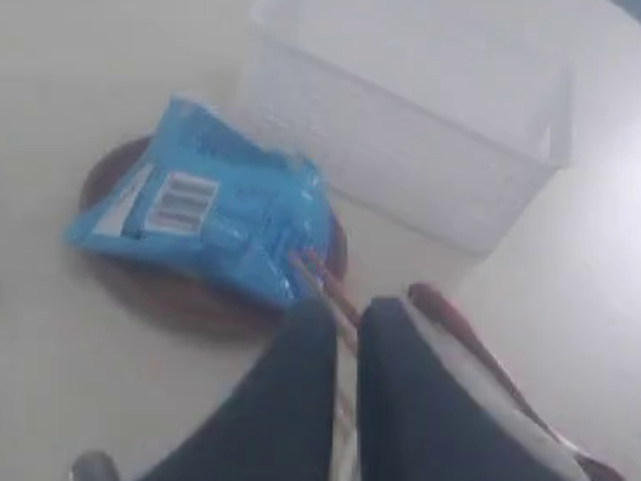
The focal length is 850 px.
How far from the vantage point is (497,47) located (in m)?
0.618

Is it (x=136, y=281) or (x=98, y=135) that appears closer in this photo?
(x=136, y=281)

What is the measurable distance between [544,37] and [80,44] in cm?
47.3

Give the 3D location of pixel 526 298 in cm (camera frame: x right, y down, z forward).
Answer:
(13.1, 3.7, 54.6)

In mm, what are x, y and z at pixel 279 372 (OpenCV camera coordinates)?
(-4, 14, 94)

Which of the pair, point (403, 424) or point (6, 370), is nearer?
point (403, 424)

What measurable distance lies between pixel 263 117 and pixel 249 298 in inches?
5.75

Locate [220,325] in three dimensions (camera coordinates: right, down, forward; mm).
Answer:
(-50, 42, 439)

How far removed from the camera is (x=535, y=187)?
1.685ft

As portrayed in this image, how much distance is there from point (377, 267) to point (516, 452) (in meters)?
0.447

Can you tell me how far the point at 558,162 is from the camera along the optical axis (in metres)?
0.498

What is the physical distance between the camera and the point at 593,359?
0.523 meters

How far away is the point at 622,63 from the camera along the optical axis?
85.5 centimetres

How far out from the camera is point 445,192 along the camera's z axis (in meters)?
0.537

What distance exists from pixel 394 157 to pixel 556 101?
0.481 ft

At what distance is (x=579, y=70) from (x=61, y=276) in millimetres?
561

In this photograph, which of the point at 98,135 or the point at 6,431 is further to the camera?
the point at 98,135

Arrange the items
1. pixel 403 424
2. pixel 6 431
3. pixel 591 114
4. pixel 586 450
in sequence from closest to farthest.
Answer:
pixel 403 424
pixel 6 431
pixel 586 450
pixel 591 114

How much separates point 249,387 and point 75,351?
1.142 ft

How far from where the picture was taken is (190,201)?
43.5 cm

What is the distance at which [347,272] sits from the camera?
0.516 metres

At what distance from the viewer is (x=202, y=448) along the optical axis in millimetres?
79

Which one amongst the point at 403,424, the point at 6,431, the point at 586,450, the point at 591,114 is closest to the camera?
the point at 403,424
